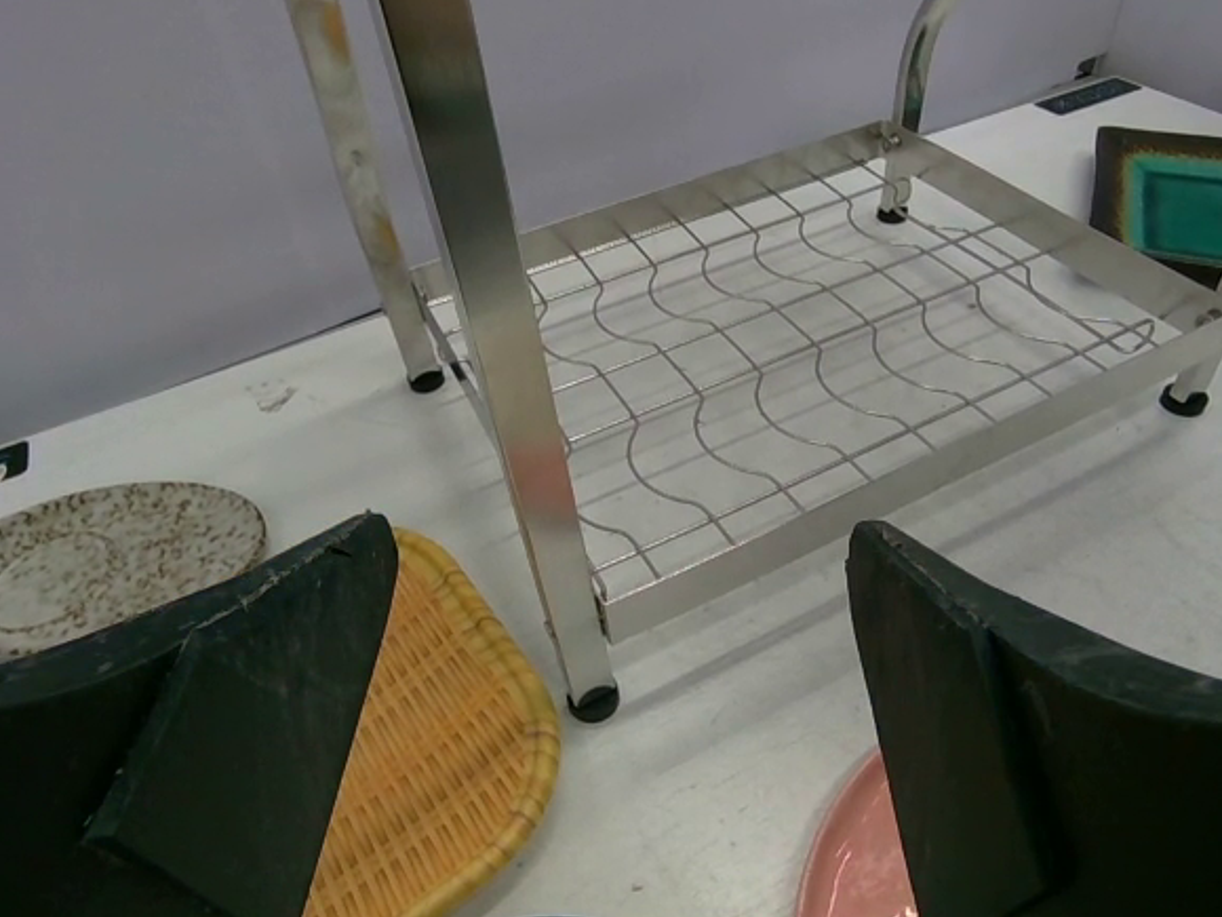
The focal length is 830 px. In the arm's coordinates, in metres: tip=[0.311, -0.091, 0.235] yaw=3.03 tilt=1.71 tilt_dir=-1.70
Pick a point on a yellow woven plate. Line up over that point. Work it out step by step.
Yellow woven plate: pixel (432, 755)
Spot straight below the gripper: below the picture
Error right in the picture ≈ -0.098 m
Error up in the picture ≈ 0.066 m
Picture right, in the arm's axes = (cos(yaw), sin(yaw)) = (cos(3.03), sin(3.03)) = (-0.994, 0.111)
Picture up, in the arm's axes = (-sin(yaw), cos(yaw)) = (-0.111, -0.994)
Move = error right × picture right + error up × picture up = -0.098 × (-0.994, 0.111) + 0.066 × (-0.111, -0.994) = (0.090, -0.076) m
Target = tip + move = (0.311, -0.091) + (0.090, -0.076) = (0.401, -0.167) m
Length of the move = √(0.090² + (-0.076)²) = 0.118 m
Lined up before moving (within 0.02 m)? 0.118 ≥ 0.02, so no
